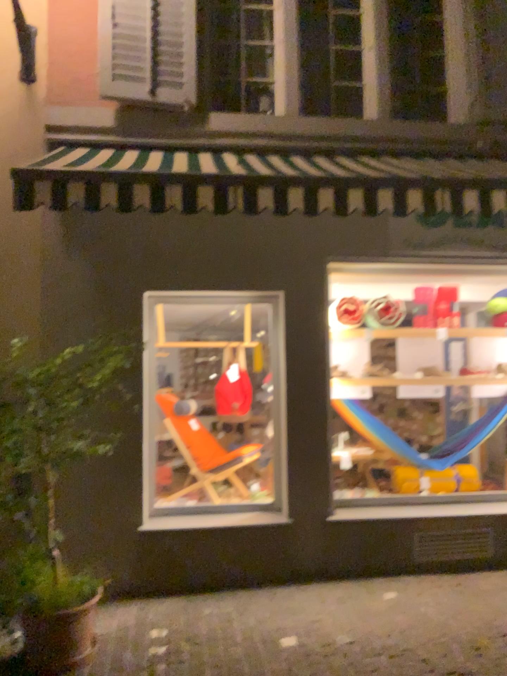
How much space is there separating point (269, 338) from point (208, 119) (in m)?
1.77

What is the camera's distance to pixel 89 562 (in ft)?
13.3

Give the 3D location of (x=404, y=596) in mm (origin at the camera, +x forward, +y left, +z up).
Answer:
(3951, -1054, -1850)

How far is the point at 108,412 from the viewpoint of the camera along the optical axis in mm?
4152

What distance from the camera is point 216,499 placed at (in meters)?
4.57

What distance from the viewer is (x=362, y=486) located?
4.48m

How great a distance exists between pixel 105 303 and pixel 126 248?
452mm

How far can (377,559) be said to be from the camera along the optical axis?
171 inches

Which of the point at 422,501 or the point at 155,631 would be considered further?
the point at 422,501

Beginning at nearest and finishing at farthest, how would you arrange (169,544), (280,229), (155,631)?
(155,631) < (169,544) < (280,229)

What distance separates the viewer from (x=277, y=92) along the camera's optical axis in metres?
4.54

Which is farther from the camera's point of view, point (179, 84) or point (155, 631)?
point (179, 84)

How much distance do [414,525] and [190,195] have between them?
3012 millimetres

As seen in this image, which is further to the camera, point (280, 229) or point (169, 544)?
point (280, 229)

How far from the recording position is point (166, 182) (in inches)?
123

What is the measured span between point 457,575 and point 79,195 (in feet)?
12.3

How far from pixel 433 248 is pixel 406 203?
5.06ft

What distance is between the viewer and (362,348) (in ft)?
16.3

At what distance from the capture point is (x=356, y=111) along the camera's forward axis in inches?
187

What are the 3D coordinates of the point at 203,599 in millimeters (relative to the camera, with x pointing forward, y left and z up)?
(3926, 339, -1856)

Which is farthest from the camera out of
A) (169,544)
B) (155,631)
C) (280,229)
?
(280,229)

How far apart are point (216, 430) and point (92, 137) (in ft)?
8.29

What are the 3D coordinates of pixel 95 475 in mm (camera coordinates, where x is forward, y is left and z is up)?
(4184, 1158, -1065)
